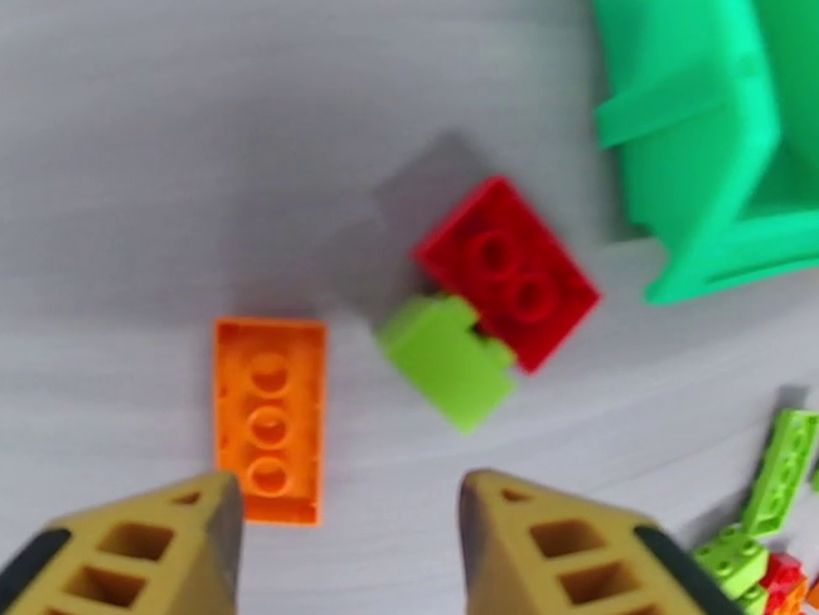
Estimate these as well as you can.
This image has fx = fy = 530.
Is it accurate to tell a viewer of this photo that the orange brick at [270, 417] sits on the left side of the red brick at [505, 271]?
Answer: yes
Going straight to the red brick at [505, 271] from the orange brick at [270, 417], does the wrist move toward the image's left or right side?
Answer: right
